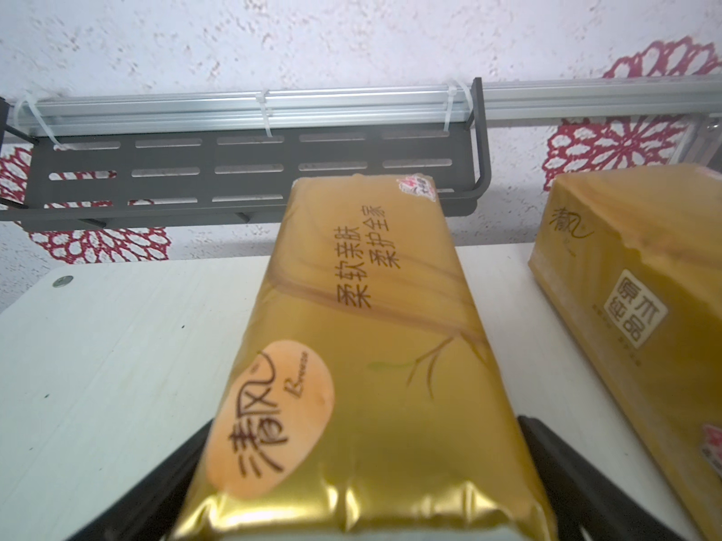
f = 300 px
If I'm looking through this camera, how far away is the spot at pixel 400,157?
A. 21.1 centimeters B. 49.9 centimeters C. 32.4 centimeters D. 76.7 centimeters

C.

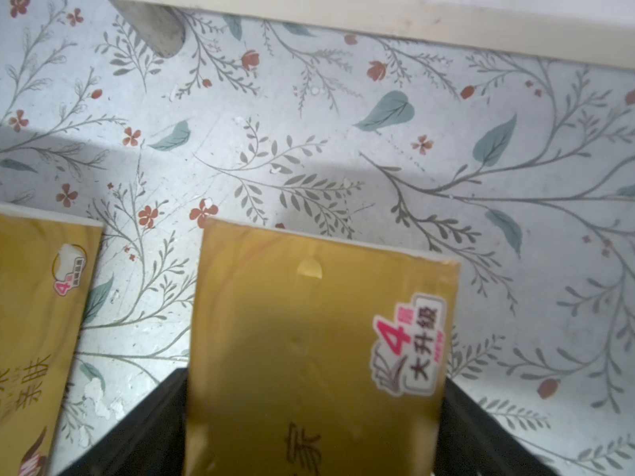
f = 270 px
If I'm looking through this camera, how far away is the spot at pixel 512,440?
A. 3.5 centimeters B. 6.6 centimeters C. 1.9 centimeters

B.

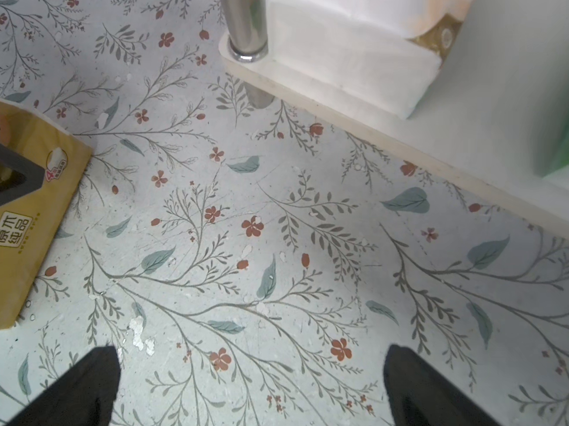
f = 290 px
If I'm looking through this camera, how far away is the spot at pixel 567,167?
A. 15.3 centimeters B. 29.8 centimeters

A.

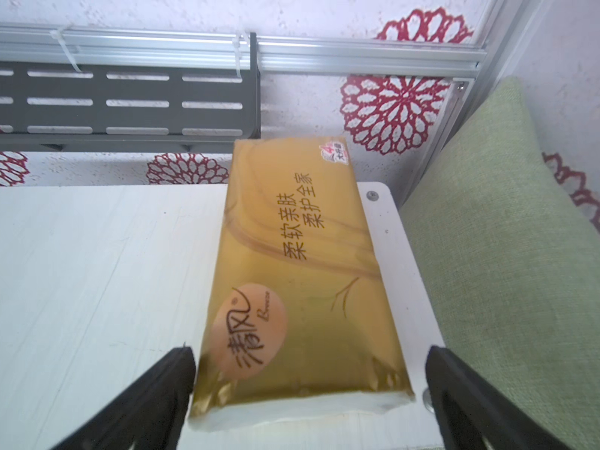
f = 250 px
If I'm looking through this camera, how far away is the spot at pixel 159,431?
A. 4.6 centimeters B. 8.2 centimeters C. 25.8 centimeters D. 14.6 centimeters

B.

